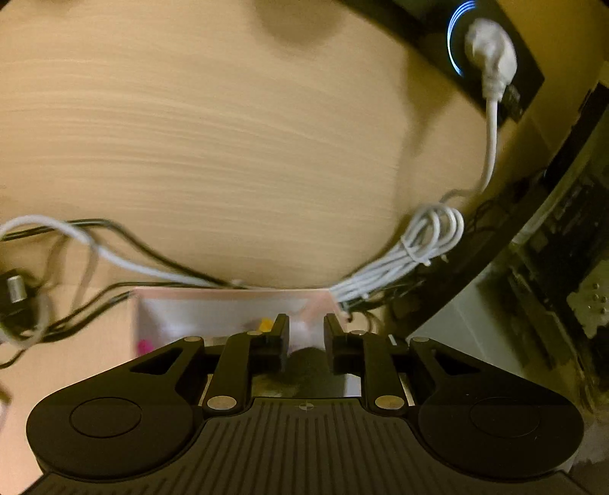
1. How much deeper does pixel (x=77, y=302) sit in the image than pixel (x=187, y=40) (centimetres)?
around 8.8 centimetres
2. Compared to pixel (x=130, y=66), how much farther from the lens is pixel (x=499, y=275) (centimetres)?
around 16.4 centimetres
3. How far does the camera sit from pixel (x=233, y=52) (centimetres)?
around 13.9 centimetres
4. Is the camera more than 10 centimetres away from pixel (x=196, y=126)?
yes
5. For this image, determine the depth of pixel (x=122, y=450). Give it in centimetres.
around 4.0 centimetres
